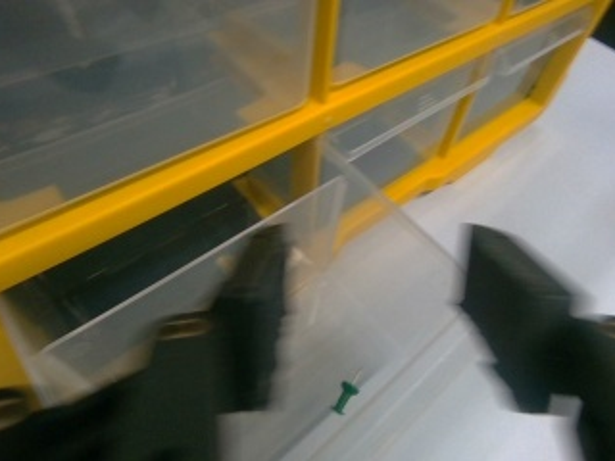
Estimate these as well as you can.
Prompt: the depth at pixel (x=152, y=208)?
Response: 13.4 centimetres

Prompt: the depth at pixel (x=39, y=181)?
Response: 11.1 centimetres

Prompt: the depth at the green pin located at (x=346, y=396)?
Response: 20.5 centimetres

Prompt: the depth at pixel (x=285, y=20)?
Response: 12.5 centimetres

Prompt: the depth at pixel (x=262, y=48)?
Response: 12.7 centimetres

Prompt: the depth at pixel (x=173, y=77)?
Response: 11.5 centimetres

